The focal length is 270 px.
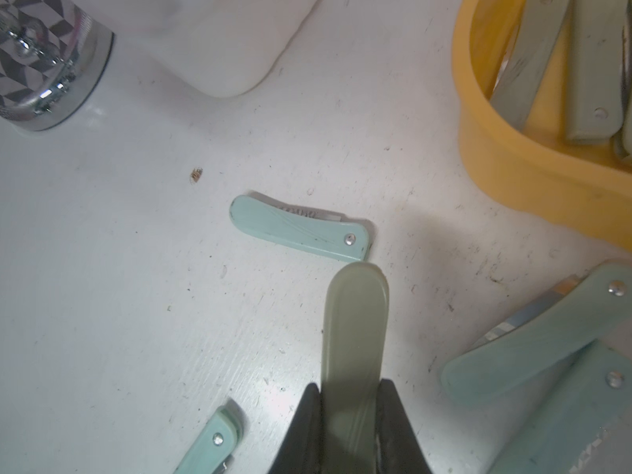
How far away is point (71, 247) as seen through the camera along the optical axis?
224 millimetres

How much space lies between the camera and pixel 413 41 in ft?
0.58

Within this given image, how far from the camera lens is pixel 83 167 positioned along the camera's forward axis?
240 millimetres

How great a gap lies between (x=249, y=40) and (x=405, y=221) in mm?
151

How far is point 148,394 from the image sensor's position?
17.8 cm

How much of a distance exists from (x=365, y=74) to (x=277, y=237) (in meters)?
0.12

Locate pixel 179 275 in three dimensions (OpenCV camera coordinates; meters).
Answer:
(-0.096, 0.026, 0.190)

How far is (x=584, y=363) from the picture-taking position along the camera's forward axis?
0.12 metres

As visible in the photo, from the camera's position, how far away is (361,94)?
179 mm

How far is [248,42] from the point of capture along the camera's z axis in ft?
0.59

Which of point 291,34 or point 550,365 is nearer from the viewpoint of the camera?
point 550,365

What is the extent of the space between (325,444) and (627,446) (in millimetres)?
134

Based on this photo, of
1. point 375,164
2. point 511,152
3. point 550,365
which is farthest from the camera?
point 375,164

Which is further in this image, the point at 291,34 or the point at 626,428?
the point at 291,34

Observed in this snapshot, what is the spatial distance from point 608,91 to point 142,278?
29.8 cm

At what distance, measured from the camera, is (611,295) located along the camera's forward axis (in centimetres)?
11.9

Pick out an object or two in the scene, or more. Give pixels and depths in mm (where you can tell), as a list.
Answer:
- yellow box [509, 173]: 109 mm
- grey-green knife [355, 320]

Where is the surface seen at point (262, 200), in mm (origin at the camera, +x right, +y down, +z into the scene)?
(-36, -23, 184)
